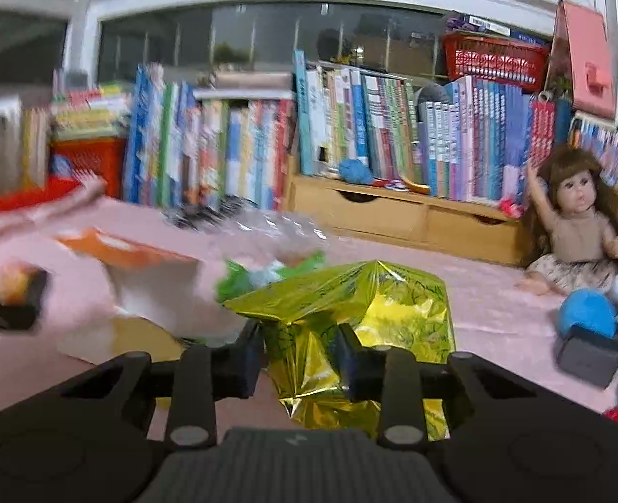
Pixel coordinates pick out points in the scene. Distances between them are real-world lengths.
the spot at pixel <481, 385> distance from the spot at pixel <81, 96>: 92.1 centimeters
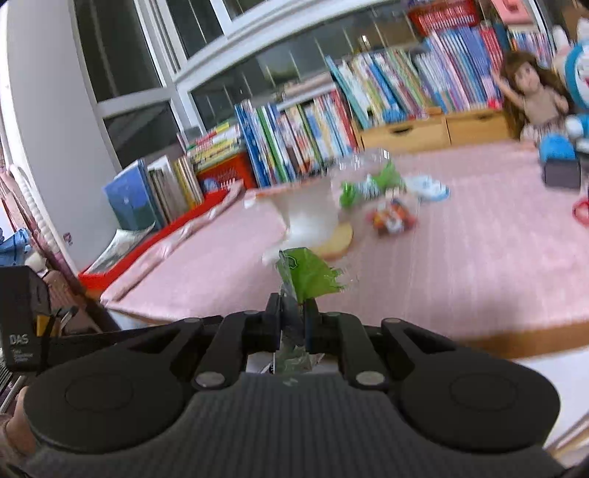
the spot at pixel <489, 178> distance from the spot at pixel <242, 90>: 106.9 centimeters
